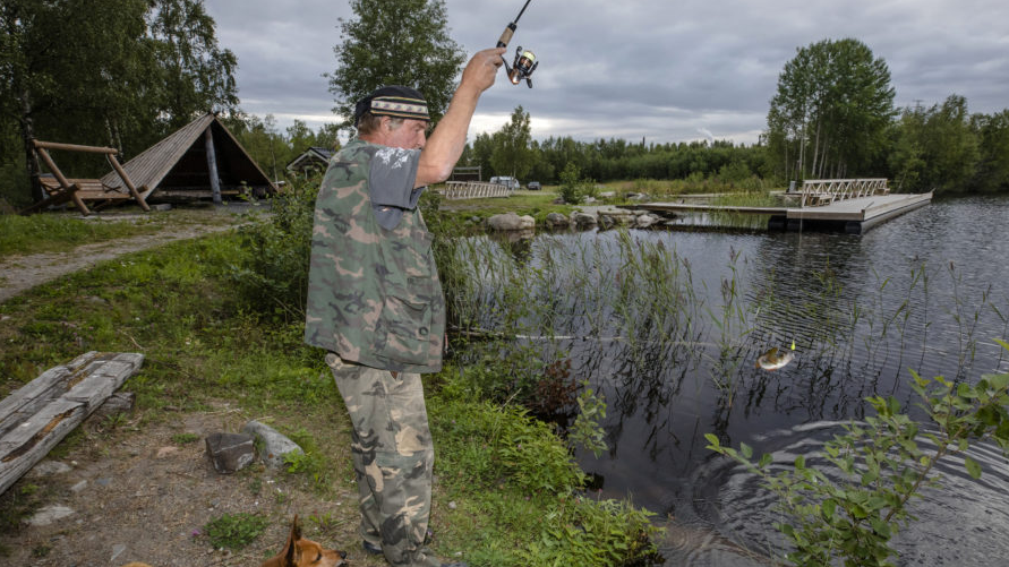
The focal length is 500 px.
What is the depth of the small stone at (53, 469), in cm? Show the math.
Opposite edges: (29, 473), (71, 468)
Real size ~ 29.5 cm
Size in pixels = sqrt((71 - 29)**2 + (473 - 468)**2) = 42 px
Distance from the camera = focal length * real size / size in pixels = 500 * 29.5 / 42 = 351.2 cm
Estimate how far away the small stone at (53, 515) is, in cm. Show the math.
Opposite edges: (28, 523), (71, 507)
Real size ~ 28.0 cm
Size in pixels = sqrt((71 - 28)**2 + (523 - 507)**2) = 46 px
Distance from the camera = focal length * real size / size in pixels = 500 * 28.0 / 46 = 304.3 cm
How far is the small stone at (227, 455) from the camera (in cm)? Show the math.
Opposite edges: (206, 450), (254, 450)
Real size ~ 36.6 cm
Size in pixels = 254 - 206 = 48 px
Distance from the camera = focal length * real size / size in pixels = 500 * 36.6 / 48 = 381.2 cm
